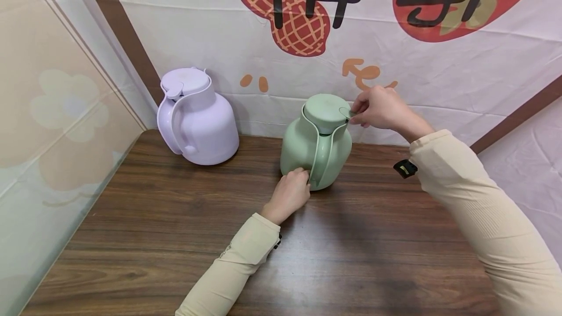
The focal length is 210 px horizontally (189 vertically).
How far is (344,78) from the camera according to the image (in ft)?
1.66

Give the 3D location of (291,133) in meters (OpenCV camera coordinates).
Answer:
(0.001, -0.058, 0.452)

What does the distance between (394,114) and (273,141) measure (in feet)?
1.41

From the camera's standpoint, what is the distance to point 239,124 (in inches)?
25.43

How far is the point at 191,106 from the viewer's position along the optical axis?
0.43 m

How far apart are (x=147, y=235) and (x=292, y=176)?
36.3 cm

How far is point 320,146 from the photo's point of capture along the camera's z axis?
373 mm

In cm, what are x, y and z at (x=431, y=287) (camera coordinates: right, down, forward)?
(29.7, 30.7, 44.8)

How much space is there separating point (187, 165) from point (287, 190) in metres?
0.36

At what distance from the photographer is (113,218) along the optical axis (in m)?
0.48

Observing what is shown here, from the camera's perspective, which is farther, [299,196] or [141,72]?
[141,72]

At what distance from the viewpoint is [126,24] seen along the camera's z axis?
0.40 meters

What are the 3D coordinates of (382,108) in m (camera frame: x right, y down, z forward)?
(0.127, -0.076, 0.295)

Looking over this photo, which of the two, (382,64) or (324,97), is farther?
(382,64)

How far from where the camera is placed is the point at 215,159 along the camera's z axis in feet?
1.80

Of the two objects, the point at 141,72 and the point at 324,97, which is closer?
the point at 324,97

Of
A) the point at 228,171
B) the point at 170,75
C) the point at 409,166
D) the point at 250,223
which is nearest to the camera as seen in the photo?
the point at 409,166

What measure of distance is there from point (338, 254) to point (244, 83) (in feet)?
1.63

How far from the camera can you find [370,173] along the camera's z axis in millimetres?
632

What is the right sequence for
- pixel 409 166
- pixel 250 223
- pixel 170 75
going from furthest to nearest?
pixel 170 75 → pixel 250 223 → pixel 409 166

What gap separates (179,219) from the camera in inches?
19.20

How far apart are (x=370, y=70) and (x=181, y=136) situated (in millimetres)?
455

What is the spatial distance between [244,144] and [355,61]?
39.3 cm
